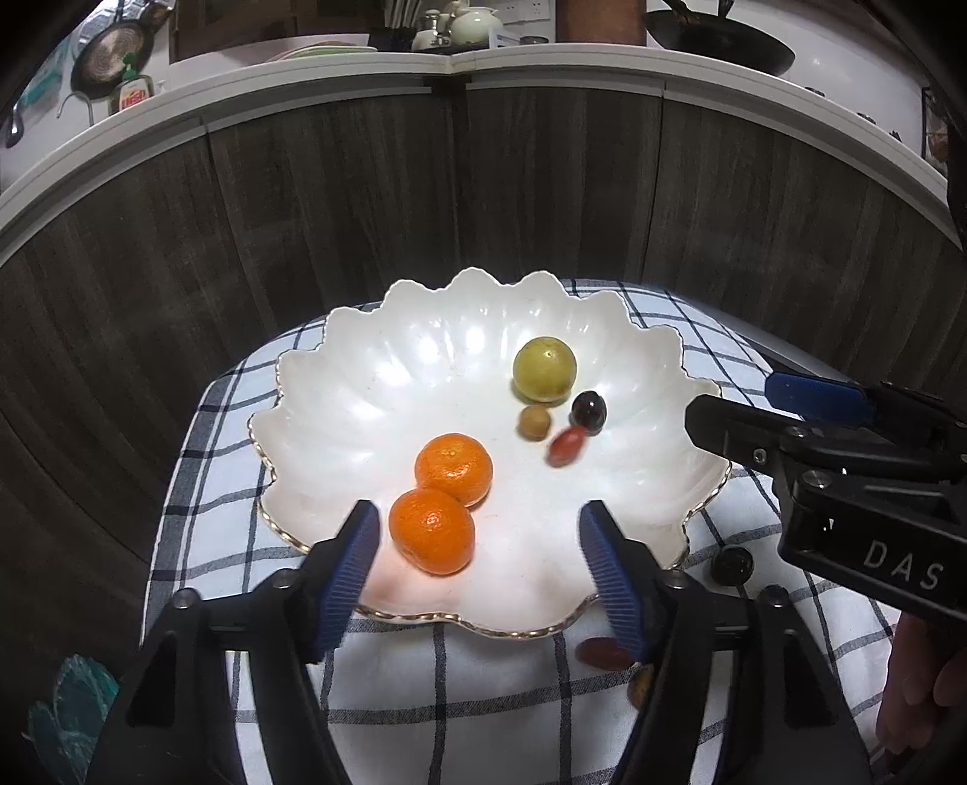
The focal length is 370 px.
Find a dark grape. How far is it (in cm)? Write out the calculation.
Position in the image: (589, 412)
Opposite edges: (573, 401), (605, 420)
Apparent size = sqrt((605 - 573)^2 + (420 - 401)^2) = 37 px
True size ≈ 2.6 cm
Distance from the camera = focal length * true size / apparent size = 370 * 2.6 / 37 = 26.0 cm
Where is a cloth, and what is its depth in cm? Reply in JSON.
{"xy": [431, 704], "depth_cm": 14.0}
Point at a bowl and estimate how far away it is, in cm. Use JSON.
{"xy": [408, 372], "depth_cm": 29.3}
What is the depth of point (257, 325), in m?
0.446
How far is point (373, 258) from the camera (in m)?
0.565
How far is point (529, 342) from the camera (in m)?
0.261
